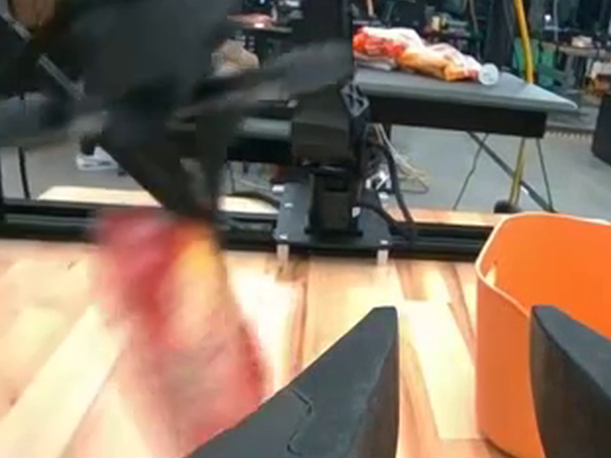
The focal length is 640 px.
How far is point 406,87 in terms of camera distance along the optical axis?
0.967 m

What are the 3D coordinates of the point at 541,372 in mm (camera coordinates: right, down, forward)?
(36, 22, 93)

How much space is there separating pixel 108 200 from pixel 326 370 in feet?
2.428

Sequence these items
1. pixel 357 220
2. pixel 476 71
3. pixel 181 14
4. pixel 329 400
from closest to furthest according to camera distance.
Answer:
1. pixel 329 400
2. pixel 181 14
3. pixel 357 220
4. pixel 476 71

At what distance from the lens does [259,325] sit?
54.8cm

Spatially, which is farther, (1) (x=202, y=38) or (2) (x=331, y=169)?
(2) (x=331, y=169)

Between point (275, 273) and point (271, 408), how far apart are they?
0.575m

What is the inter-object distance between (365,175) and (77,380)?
0.354m

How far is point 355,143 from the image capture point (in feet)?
2.181

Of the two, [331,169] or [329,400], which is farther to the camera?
[331,169]

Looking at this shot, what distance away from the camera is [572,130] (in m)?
4.996

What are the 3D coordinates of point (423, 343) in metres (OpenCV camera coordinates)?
(0.101, 0.097, 0.529)

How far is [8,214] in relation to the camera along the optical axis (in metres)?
0.715

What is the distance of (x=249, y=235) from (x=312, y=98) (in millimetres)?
162

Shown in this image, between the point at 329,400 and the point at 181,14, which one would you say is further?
the point at 181,14

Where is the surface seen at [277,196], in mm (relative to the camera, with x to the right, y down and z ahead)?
(-32, -41, 819)

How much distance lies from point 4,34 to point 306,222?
33.8cm

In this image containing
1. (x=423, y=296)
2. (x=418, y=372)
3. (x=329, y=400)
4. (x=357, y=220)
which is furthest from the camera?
(x=357, y=220)

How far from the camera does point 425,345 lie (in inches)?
20.68

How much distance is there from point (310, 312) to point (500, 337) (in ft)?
0.764

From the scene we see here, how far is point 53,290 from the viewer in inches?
23.23

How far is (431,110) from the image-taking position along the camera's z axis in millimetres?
969

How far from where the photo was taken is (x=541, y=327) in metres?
0.093
